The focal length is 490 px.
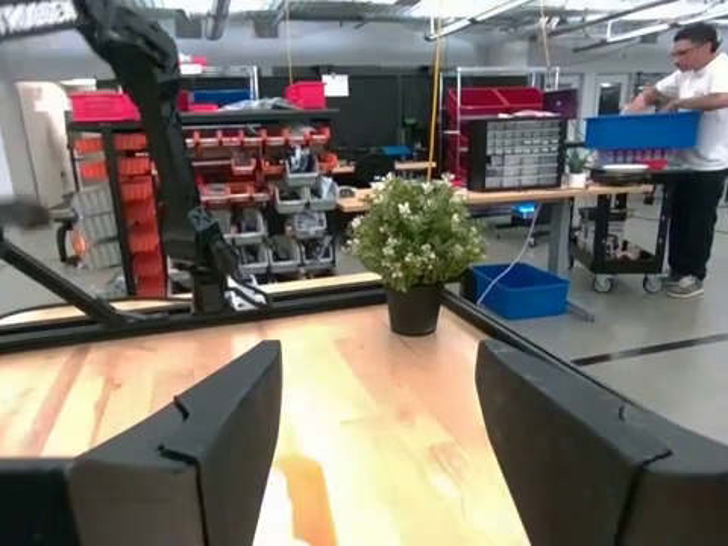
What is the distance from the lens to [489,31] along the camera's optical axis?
5199mm

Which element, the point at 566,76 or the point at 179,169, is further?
the point at 566,76

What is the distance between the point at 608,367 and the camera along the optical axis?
7.567 feet

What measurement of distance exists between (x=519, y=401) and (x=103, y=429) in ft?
1.63

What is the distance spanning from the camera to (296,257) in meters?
2.38

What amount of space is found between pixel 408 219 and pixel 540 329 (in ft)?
7.71

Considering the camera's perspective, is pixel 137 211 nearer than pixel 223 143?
No

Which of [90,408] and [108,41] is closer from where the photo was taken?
[90,408]

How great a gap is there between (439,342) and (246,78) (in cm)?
353.9

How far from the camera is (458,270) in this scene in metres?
0.62

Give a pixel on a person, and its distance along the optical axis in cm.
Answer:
(718, 88), 281.7 cm

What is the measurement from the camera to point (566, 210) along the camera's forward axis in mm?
3121

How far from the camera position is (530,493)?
0.09 m

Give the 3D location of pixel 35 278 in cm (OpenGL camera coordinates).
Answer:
(-44.7, -0.7, -63.2)

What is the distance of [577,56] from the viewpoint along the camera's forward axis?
5.25 m

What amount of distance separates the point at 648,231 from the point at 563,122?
52.05 inches

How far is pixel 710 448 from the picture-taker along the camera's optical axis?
0.208ft

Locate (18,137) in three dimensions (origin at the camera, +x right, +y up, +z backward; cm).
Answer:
(-336.5, 132.5, -452.3)
